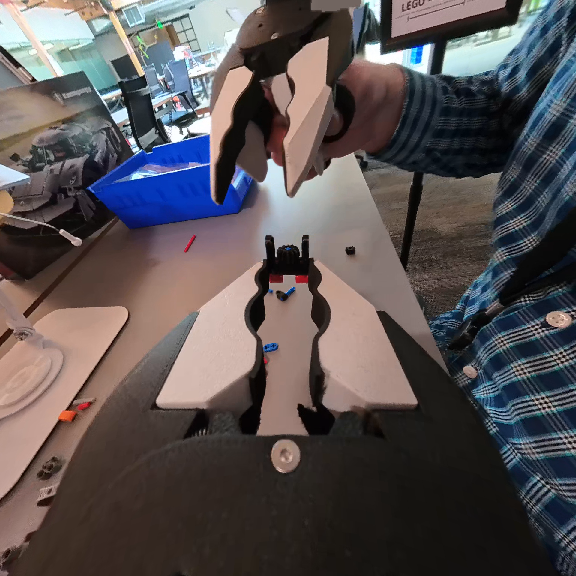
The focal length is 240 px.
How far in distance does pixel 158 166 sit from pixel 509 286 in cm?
69.4

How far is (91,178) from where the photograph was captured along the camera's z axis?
55.5 cm

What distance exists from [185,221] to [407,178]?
1.939 m

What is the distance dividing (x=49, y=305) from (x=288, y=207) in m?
0.446

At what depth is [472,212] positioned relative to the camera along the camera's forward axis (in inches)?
58.29

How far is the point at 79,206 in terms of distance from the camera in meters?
0.543

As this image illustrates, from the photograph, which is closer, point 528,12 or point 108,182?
point 108,182

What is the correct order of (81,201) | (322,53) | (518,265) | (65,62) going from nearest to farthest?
(322,53) → (518,265) → (81,201) → (65,62)

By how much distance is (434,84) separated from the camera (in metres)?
0.243

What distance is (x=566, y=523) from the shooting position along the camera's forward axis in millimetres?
139

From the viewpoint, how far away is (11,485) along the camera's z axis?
0.216 meters

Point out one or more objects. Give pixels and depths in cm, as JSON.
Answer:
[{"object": "grey table", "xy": [155, 280], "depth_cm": 39.2}, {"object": "plaid shirt", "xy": [508, 245], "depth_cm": 19.8}, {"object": "black gear", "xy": [350, 250], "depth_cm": 33.0}]

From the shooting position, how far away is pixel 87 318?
356 millimetres

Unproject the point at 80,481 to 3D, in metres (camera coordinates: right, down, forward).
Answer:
(-0.042, 0.039, 0.049)

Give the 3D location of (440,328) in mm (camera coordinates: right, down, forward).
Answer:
(208, 55, 329)

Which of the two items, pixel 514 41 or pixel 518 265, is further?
pixel 514 41

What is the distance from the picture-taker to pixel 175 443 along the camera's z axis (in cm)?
5.5

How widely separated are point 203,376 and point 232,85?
7.53 inches
